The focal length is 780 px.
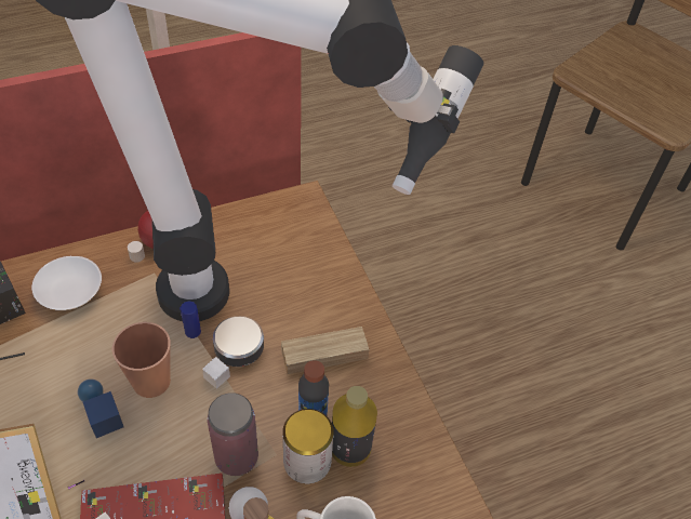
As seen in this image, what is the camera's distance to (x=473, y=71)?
117.3 cm

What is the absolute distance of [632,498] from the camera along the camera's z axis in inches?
77.95

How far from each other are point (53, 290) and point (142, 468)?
0.388m

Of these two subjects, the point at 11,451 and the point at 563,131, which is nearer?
the point at 11,451

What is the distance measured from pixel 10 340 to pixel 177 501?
0.428 meters

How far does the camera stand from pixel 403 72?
103.3 cm

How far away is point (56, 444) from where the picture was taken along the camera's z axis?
3.996ft

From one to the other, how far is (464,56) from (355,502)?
66.8 cm

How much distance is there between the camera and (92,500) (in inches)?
45.15

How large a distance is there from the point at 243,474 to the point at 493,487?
97.9cm

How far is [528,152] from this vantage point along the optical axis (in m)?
2.750

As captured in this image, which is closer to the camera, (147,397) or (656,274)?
(147,397)

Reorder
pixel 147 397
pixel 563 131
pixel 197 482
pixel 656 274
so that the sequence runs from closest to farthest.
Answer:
pixel 197 482
pixel 147 397
pixel 656 274
pixel 563 131

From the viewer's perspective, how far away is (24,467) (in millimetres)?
1052

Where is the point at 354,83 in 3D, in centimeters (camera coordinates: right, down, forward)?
(1.1, -22.1, 98.7)

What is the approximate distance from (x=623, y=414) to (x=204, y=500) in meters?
1.369

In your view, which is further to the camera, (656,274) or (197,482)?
(656,274)

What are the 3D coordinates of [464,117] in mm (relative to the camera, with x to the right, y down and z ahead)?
(432, -517, 2851)

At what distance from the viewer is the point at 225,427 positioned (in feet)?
3.572

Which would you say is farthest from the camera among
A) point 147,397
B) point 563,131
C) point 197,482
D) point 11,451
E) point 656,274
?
point 563,131

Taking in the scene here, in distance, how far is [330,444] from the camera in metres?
1.132

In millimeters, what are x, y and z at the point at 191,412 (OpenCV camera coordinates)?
(-247, 246, 1263)

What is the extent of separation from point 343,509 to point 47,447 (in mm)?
472
